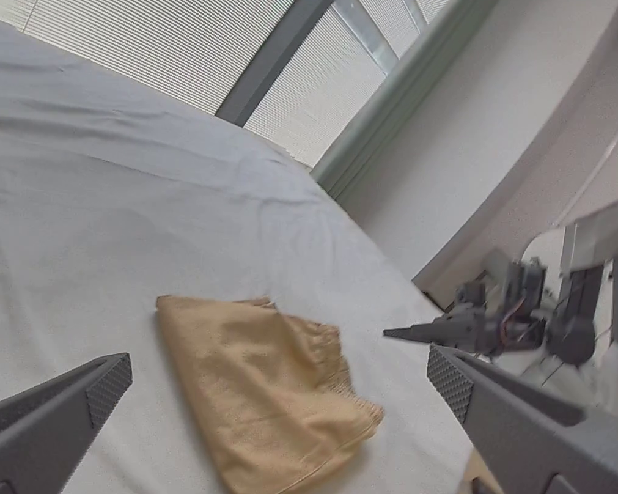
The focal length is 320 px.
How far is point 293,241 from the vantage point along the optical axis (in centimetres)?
79.2

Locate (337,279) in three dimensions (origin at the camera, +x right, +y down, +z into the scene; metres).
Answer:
(0.073, 0.083, 0.806)

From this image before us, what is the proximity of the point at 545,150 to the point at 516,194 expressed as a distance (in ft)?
1.352

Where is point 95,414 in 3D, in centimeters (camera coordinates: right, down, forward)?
(-5.5, 4.8, 7.0)

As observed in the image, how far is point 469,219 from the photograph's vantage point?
1.939 meters

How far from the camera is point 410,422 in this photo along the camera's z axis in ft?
1.760

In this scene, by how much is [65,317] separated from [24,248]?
97mm

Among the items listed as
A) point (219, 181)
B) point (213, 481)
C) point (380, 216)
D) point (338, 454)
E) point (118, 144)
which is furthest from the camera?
point (380, 216)

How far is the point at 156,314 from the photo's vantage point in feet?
1.179

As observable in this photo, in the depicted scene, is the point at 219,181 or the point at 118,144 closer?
the point at 118,144

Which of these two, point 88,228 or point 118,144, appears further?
point 118,144

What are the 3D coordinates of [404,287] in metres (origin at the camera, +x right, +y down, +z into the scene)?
(0.349, 0.152, 1.153)

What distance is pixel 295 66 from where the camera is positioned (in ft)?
4.684

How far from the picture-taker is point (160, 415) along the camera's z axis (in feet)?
0.904

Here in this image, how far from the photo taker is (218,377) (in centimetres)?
30.8

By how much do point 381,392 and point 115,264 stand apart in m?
0.478

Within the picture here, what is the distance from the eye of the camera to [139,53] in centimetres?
99.8

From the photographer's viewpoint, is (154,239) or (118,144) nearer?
(154,239)

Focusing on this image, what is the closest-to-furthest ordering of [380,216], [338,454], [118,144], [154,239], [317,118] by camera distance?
[338,454]
[154,239]
[118,144]
[317,118]
[380,216]

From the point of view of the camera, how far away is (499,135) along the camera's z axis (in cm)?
180.3

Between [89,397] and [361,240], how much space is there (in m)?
1.238

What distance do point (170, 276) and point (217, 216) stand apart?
0.794ft

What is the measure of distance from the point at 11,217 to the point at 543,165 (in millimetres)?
3042
